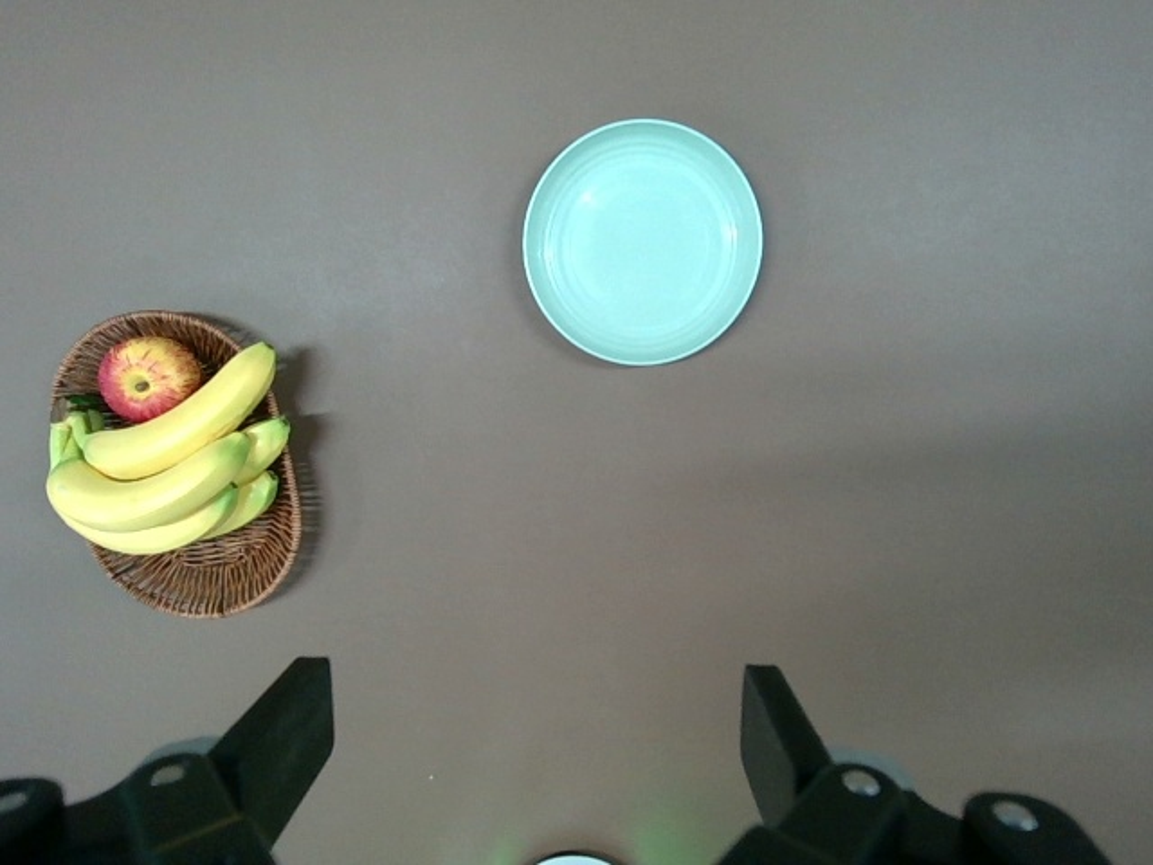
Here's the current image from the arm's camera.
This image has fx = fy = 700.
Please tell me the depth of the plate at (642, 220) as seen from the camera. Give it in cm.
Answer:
around 59 cm
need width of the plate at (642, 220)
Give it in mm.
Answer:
around 198 mm
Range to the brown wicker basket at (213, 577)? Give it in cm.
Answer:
around 65 cm
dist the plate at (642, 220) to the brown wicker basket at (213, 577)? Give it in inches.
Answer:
around 20 in
